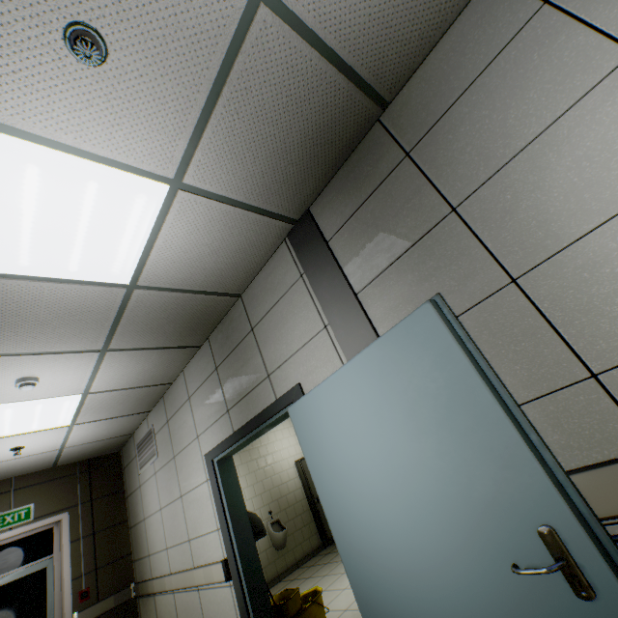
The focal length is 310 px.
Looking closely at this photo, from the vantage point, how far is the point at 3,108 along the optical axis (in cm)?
128

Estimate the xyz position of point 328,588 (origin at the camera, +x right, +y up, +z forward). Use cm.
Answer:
(31, -432, 478)

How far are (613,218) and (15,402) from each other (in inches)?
190

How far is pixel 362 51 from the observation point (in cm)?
163

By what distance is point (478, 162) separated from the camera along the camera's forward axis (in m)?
1.58

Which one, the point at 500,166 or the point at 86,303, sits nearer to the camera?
the point at 500,166

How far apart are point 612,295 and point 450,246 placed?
0.68 meters

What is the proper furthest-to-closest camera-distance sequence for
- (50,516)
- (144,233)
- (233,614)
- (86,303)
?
(50,516) > (233,614) > (86,303) > (144,233)

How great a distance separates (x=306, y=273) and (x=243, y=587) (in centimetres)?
297

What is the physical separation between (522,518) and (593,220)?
1225mm

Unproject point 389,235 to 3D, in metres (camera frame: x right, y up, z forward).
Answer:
(0.50, 0.46, 1.93)

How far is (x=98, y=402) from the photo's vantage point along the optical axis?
3.86 metres

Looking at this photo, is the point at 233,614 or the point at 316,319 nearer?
the point at 316,319

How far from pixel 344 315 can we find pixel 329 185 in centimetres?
99

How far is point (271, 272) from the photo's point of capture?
2.78 metres

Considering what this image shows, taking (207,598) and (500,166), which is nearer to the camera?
(500,166)

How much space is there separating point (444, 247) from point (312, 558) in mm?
7823

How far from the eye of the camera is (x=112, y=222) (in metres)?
1.90

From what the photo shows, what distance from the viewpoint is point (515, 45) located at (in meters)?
1.48

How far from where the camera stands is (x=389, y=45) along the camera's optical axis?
1.66 m

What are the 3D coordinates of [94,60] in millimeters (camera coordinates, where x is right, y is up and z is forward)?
(-875, 1012, 1258)

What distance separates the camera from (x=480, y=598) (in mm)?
1338

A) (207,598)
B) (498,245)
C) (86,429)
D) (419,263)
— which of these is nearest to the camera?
(498,245)
